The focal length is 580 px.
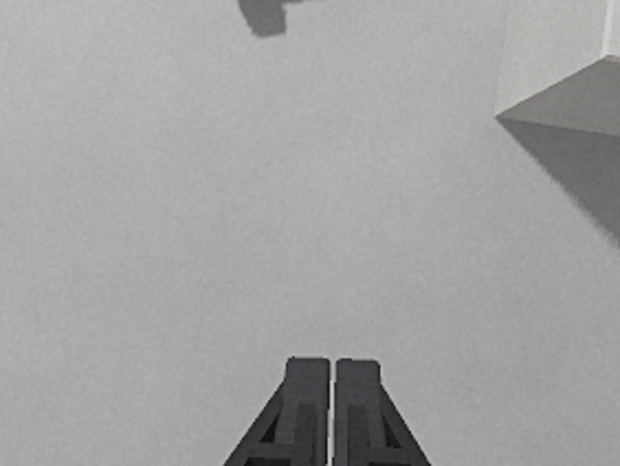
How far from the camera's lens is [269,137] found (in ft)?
0.552

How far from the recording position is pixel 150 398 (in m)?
0.173

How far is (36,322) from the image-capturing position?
172mm

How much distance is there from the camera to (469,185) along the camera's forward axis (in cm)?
16.8

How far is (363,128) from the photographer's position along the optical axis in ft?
0.550

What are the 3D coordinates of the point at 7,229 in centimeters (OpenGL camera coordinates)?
(-8.7, 0.2, -17.1)

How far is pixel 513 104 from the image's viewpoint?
149mm

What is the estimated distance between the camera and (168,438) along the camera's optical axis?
173 millimetres

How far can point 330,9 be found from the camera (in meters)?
0.166

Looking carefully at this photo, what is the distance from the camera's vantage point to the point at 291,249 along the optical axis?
0.557 feet
